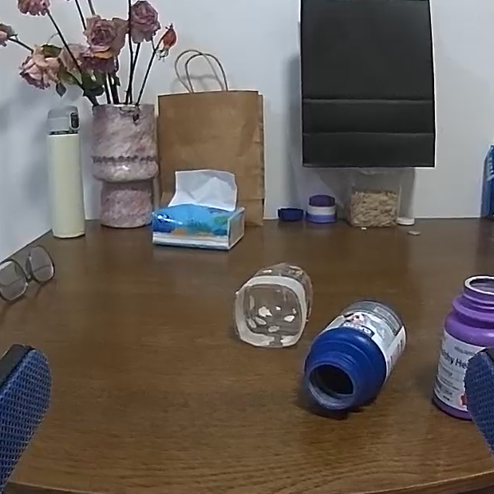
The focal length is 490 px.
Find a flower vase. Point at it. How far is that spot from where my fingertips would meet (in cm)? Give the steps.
Where the fingertips would meet: pixel (254, 333), depth: about 13.1 cm
Flower vase: pixel (124, 132), depth: about 90.0 cm
Ahead = object depth - fingertip depth = 90.0 - 13.1 = 76.9 cm
Right of the fingertips: about -24.7 cm
Down from the fingertips: about -17.3 cm
Total distance = sqrt(ahead^2 + right^2 + down^2) = sqrt(76.9^2 + (-24.7)^2 + (-17.3)^2) = 82.6 cm
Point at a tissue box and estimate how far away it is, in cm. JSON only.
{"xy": [195, 226], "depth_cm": 79.4}
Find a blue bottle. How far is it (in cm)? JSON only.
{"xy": [349, 359], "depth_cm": 33.1}
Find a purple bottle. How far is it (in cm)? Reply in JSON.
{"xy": [488, 316], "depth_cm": 31.6}
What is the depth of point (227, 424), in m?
0.334
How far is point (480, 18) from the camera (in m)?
0.981
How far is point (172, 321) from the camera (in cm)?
51.8
